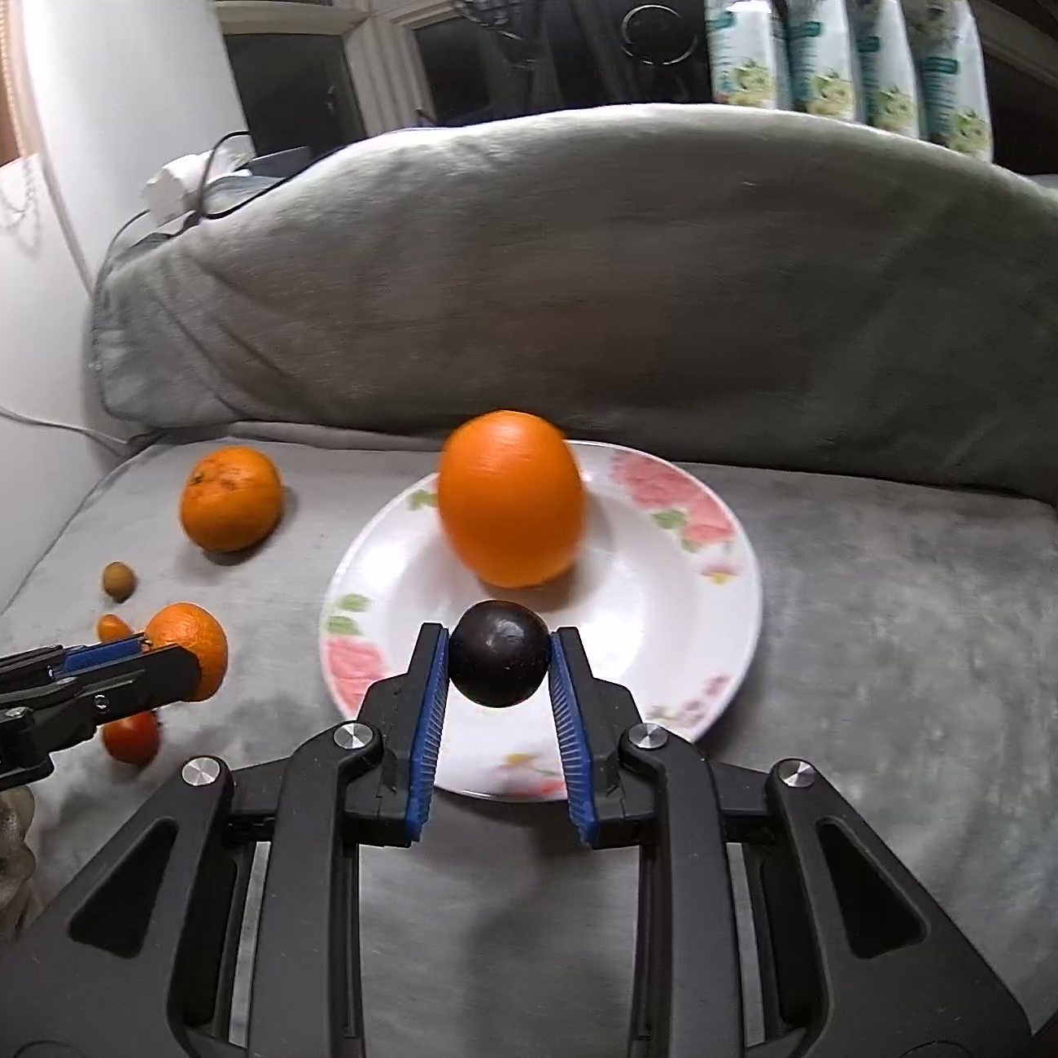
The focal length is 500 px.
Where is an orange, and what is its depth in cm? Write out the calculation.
Location: (513, 509)
Edges: (436, 500), (587, 500)
Apparent size = 587 − 436 = 151 px
Actual size ≈ 6.3 cm
Distance = focal length × actual size ÷ apparent size = 500 × 6.3 ÷ 151 = 20.9 cm
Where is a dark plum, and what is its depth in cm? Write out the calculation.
Location: (500, 665)
Edges: (473, 701), (523, 607)
Apparent size = √((523 − 473)² + (701 − 607)²) = 106 px
Actual size ≈ 2.6 cm
Distance = focal length × actual size ÷ apparent size = 500 × 2.6 ÷ 106 = 12.3 cm
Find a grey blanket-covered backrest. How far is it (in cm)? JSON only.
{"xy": [609, 286], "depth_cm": 21.8}
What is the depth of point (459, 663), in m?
0.12
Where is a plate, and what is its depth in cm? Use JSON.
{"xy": [693, 619], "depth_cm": 18.2}
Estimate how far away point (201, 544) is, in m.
0.28
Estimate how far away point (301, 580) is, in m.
0.27
